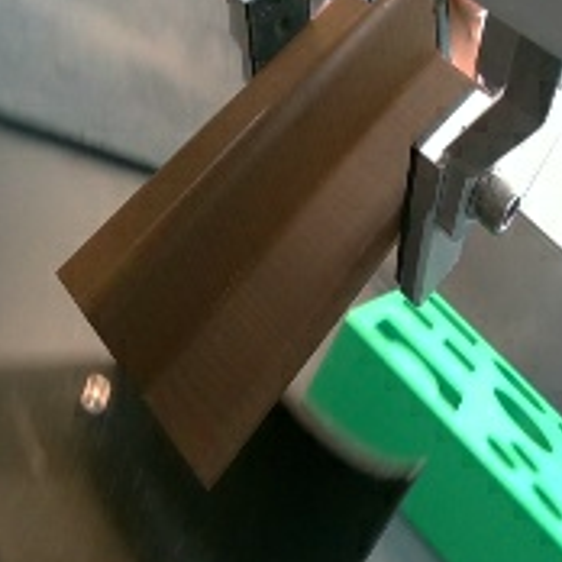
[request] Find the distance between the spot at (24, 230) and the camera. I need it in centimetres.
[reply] 26.1 centimetres
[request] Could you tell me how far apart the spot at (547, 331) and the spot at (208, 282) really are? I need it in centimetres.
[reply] 49.2 centimetres
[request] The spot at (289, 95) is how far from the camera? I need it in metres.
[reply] 0.120 metres
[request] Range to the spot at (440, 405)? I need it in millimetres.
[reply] 274 millimetres
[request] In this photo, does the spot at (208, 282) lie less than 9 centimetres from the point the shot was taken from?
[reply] No
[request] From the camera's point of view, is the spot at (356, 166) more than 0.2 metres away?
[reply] No
